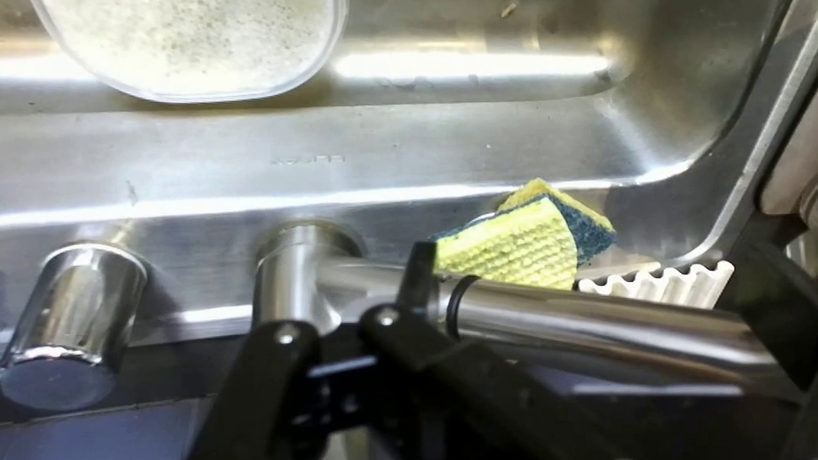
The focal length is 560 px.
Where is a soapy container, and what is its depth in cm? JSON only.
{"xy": [189, 8], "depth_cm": 29.6}
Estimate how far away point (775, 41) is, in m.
0.292
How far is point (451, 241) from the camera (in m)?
0.287
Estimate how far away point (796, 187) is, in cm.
35.7
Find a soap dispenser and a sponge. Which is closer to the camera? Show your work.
Soap dispenser: at (77, 322), depth ~ 24.5 cm
Sponge: at (511, 245), depth ~ 28.0 cm
Comparison: 24.5 < 28.0
Closer to the camera: soap dispenser
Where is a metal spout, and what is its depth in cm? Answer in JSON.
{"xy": [609, 318], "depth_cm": 16.8}
